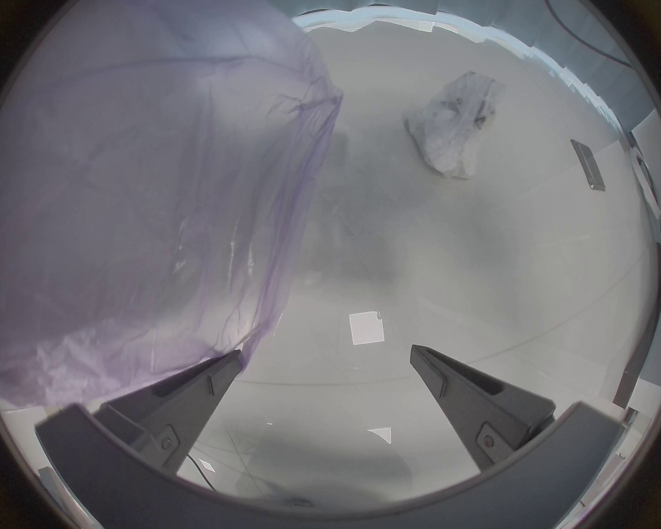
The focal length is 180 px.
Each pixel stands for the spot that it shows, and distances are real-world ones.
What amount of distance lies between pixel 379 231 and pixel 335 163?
0.102 m

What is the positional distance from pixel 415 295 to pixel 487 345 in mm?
116

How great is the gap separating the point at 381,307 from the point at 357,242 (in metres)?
0.076

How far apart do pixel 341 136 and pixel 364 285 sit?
193mm

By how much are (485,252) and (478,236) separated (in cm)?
2.1

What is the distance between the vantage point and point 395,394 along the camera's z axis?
0.592 ft

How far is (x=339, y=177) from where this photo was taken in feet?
0.680

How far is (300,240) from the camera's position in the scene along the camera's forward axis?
210 millimetres

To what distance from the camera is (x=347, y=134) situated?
20.8 cm

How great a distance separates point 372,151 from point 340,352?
0.244 metres

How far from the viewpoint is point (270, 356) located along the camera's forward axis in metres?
0.208

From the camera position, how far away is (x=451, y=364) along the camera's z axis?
0.064 meters

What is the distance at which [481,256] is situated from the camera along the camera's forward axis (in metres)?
0.175

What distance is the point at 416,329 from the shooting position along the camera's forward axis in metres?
0.183

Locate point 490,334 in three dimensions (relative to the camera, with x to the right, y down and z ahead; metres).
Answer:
(0.191, 0.083, 0.165)

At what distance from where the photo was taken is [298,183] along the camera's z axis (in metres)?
0.204

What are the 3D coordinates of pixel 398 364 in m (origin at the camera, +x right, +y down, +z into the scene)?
(0.077, 0.113, 0.183)

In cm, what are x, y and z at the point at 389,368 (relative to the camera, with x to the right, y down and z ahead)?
(6.7, 11.7, 18.4)
